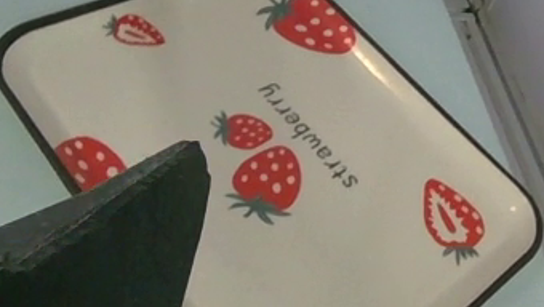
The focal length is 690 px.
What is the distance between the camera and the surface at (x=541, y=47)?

It's 60.1 centimetres away.

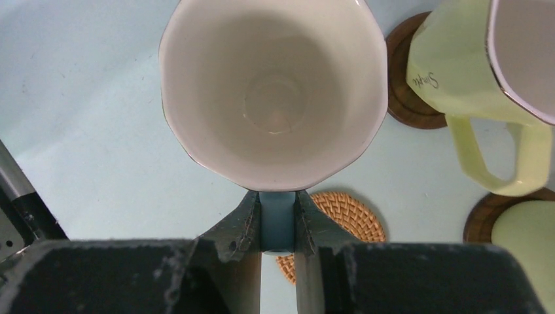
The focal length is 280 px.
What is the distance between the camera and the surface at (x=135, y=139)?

It's 24.4 centimetres away.

